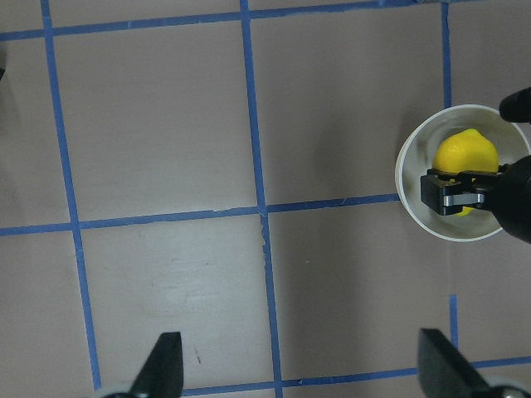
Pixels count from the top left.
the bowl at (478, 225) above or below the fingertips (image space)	above
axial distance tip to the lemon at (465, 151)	10 inches
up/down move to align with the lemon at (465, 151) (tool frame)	3 inches up
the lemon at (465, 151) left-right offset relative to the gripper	8 inches right
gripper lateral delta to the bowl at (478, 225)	9 inches right
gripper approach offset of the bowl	11 inches
